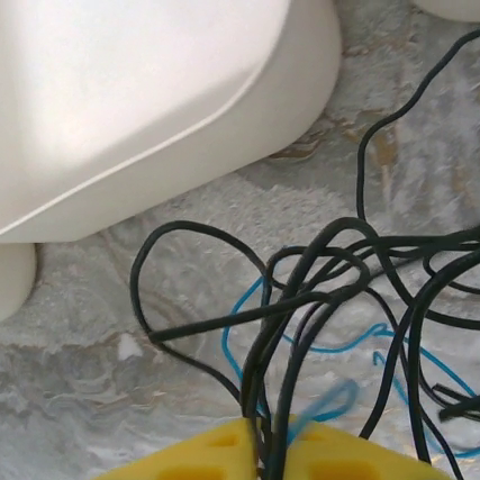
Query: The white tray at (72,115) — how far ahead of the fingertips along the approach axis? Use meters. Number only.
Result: 0.259
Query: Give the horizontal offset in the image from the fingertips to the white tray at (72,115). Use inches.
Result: left by 5.3
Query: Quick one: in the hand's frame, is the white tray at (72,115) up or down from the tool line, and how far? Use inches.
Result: up by 1.6
